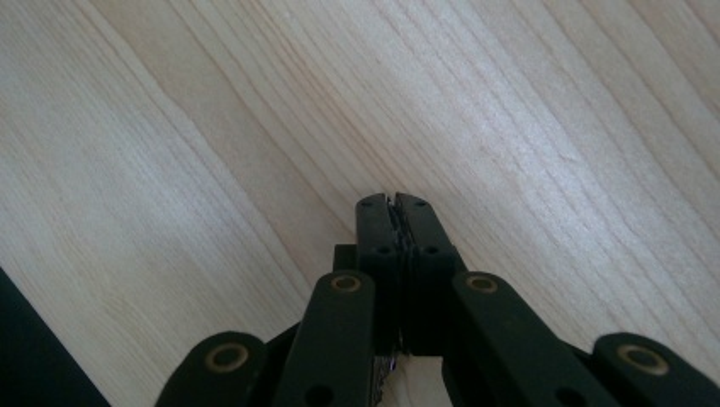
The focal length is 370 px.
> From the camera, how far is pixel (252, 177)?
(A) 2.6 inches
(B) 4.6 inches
B
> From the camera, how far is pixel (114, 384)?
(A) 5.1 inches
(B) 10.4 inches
A
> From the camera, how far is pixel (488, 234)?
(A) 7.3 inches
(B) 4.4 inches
B
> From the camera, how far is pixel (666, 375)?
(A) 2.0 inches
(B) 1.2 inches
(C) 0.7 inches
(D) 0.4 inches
A
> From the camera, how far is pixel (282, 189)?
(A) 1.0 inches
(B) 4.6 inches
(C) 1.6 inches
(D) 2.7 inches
B
